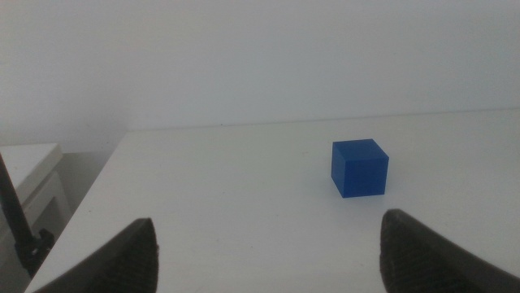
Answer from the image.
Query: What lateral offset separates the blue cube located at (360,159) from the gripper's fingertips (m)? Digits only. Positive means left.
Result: -0.111
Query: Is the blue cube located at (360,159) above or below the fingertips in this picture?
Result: above
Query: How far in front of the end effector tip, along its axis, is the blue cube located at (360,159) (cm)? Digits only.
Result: 28.8
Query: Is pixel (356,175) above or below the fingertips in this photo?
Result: above
